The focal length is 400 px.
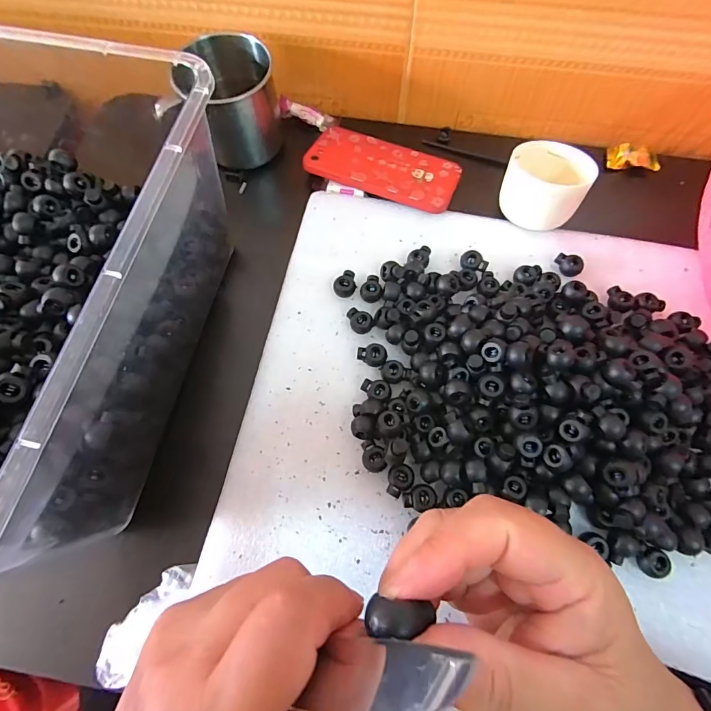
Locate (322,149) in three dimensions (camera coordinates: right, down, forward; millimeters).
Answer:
(-31, -194, 380)

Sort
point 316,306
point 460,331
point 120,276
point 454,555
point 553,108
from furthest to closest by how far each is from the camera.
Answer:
1. point 553,108
2. point 316,306
3. point 460,331
4. point 120,276
5. point 454,555

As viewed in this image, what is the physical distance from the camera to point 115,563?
271 mm

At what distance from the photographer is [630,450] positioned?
25.2 centimetres

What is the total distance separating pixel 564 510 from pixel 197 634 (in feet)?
0.696

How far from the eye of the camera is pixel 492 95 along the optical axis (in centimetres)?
37.8

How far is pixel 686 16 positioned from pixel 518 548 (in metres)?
0.415

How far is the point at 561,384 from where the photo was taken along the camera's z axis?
0.262 meters

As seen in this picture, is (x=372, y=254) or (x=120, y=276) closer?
(x=120, y=276)

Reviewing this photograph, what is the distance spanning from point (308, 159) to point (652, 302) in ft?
1.027

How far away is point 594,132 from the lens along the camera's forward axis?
1.318 ft

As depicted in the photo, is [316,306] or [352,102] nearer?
[316,306]

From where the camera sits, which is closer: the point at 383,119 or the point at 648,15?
the point at 648,15

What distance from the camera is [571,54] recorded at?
1.107 feet

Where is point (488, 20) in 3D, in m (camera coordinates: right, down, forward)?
(0.108, -0.271, 0.326)

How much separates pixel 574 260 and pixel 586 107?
0.545 ft

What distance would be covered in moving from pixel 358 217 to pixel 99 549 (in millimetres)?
317

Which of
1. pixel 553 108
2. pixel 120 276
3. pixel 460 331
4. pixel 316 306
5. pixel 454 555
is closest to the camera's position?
pixel 454 555

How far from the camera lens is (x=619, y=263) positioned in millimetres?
339

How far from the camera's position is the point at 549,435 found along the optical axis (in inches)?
10.34

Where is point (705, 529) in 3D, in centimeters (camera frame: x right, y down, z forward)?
(22.5, 11.2, 25.9)

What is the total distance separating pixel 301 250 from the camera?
0.347m

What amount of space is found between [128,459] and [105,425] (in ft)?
0.136
